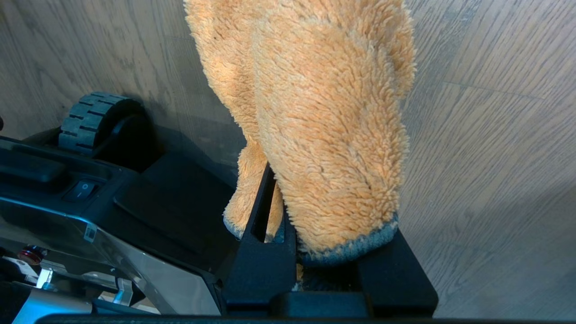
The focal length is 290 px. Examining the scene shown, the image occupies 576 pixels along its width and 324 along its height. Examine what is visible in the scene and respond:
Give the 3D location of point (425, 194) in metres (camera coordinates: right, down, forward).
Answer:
(0.221, 0.048, 0.467)

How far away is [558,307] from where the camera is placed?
57.0 centimetres

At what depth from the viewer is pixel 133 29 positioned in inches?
14.92

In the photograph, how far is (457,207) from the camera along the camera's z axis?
46.6 centimetres

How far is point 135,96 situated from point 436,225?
0.541 metres

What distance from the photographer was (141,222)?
30.9 cm

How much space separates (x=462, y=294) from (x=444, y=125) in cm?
42.7

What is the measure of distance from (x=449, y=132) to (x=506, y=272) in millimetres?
338

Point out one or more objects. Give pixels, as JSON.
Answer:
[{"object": "cloth", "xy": [324, 135]}]

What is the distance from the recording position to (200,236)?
357mm

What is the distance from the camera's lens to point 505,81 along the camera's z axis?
0.340 metres

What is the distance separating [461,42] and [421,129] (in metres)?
0.121

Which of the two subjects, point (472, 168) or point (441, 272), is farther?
point (441, 272)

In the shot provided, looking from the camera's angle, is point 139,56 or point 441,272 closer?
point 139,56

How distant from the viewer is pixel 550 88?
12.99 inches

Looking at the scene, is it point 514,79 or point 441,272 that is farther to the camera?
point 441,272

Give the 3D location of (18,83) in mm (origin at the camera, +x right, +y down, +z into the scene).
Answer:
(-447, -134, 480)

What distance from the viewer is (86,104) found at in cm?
38.4
